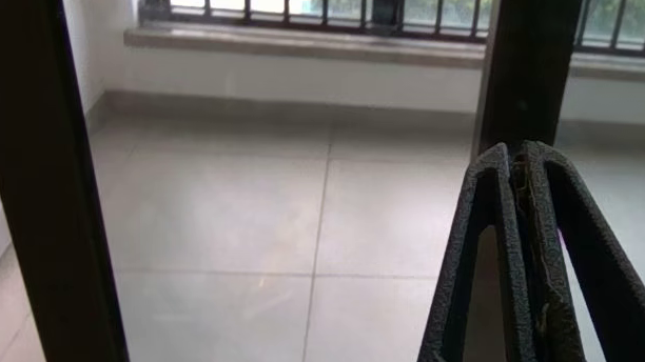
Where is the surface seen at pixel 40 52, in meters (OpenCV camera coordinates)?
(-0.237, -0.112, 0.649)

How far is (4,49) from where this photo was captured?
650mm

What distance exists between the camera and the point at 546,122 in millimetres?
642

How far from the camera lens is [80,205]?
73.6 cm

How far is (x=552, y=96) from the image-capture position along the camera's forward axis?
626 millimetres

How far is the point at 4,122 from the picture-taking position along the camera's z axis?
0.689 meters

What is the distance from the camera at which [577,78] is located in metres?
0.606

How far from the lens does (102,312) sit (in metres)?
0.813

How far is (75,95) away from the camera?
26.99 inches

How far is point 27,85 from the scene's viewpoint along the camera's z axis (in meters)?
0.667
